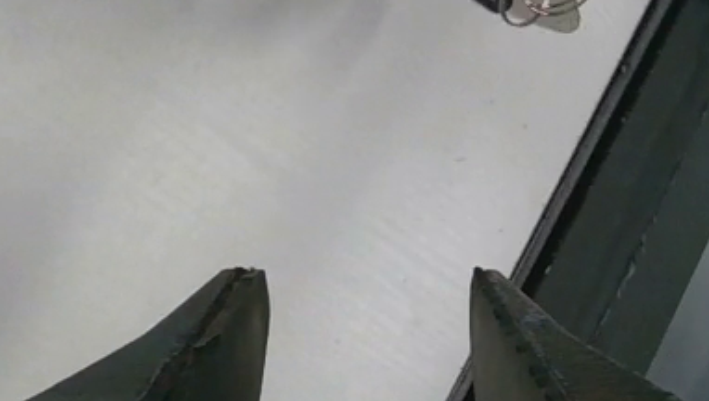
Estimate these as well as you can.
Operator: camera distance: the surface at [229, 23] less than the surface at [542, 372]?
A. Yes
B. No
Robot: B. No
Operator: How far off is the surface at [602, 30] from the surface at [542, 372]?
A. 40.7 cm
B. 182.1 cm
C. 385.4 cm
D. 86.1 cm
Robot: A. 40.7 cm
Operator: Please identify which of the surface at [297, 58] and the surface at [578, 216] is nearest the camera.
A. the surface at [578, 216]
B. the surface at [297, 58]
Robot: B. the surface at [297, 58]
Operator: which of the surface at [470, 181] and the surface at [535, 398] does the camera see from farther away
A. the surface at [470, 181]
B. the surface at [535, 398]
Robot: A. the surface at [470, 181]
Operator: How far from the camera would you say the surface at [602, 30] is?
A. 46.3 cm
B. 91.9 cm
Robot: A. 46.3 cm
Operator: Roughly how far is the surface at [229, 23] from the surface at [578, 216] in the actual scene?
A. 24.5 cm
B. 47.6 cm
Robot: A. 24.5 cm
